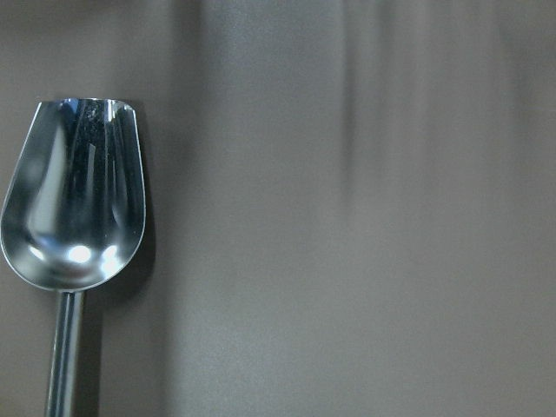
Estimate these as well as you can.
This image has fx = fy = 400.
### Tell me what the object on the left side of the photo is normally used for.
It is normally used for scooping up and moving loose dry items such as grains, powder or ice.

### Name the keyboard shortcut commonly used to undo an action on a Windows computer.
Ctrl+Z

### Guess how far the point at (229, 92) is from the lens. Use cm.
About 32.7 centimetres from the camera.

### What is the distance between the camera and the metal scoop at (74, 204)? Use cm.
It's roughly 28.9 centimetres from the lens.

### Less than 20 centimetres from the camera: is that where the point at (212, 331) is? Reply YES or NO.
NO

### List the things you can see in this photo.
A metal scoop, a grey surface

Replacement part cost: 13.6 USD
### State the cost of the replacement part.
13.6 USD

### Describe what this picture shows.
A shiny metal scoop with a long handle lies on the left side of a plain grey surface that has soft shadows and reflections on it.

